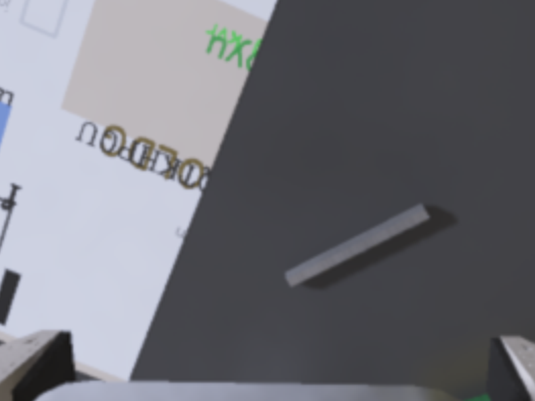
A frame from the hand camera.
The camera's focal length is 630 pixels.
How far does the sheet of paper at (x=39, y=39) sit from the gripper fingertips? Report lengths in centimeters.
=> Around 14.1 centimetres to the sheet of paper at (x=39, y=39).
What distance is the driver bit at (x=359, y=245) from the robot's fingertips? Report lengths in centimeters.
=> Looks like 8.2 centimetres.
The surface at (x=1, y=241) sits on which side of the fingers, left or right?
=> It's left for the surface at (x=1, y=241).
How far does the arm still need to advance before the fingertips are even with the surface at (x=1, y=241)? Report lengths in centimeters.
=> Around 8.9 centimetres forward.
